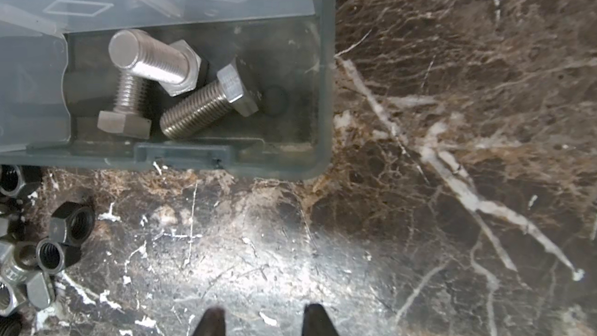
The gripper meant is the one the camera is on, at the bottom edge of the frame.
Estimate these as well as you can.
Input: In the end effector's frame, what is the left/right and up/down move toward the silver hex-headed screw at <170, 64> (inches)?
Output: left by 1.5, up by 2.2
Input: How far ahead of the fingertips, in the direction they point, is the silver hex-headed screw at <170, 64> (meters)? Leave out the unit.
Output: 0.075
